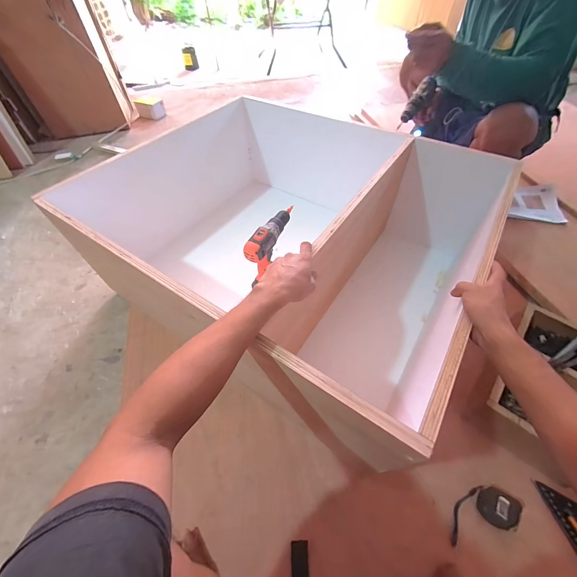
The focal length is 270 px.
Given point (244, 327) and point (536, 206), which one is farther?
point (536, 206)

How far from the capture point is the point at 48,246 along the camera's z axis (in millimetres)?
1086

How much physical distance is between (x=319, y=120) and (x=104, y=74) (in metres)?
1.305

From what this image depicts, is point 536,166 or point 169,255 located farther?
point 536,166

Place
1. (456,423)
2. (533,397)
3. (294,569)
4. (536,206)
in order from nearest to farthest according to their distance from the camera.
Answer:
(533,397)
(294,569)
(456,423)
(536,206)

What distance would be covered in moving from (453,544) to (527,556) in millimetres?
123

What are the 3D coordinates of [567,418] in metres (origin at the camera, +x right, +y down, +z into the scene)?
(0.309, 0.144, 0.300)

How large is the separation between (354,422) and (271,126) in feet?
3.616

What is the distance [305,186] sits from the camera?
1199 millimetres

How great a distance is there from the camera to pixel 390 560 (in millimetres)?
512

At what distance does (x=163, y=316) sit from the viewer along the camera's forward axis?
83.1 centimetres

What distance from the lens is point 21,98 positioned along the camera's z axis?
58.91 inches

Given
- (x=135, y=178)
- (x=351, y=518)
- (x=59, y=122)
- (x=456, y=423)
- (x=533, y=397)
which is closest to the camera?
(x=533, y=397)

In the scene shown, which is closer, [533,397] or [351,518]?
[533,397]

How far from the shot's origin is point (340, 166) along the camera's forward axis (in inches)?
43.25

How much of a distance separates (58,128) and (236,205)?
4.164ft

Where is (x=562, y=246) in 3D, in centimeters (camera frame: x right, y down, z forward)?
(94.9, -14.4, 94.1)

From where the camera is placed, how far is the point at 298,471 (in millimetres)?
598

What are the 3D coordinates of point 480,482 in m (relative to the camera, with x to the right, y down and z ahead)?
(0.403, 0.406, 0.570)

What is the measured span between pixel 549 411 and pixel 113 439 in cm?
46.5

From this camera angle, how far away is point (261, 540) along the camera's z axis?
52.9 centimetres

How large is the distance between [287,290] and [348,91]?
2.223 metres

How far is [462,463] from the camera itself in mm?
598
